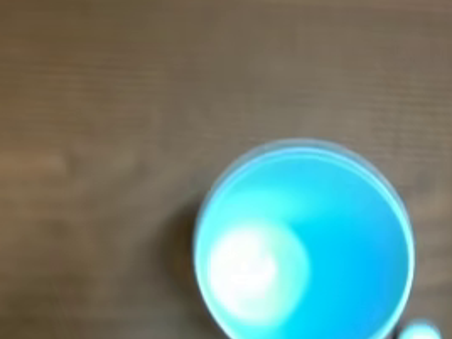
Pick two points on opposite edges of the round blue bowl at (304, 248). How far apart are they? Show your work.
Real size ≈ 7.5 cm
Opposite edges: (194, 256), (414, 256)
Size in pixels = 414 - 194 = 220 px
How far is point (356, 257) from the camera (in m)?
0.22
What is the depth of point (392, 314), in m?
0.19
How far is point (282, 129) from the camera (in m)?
0.28
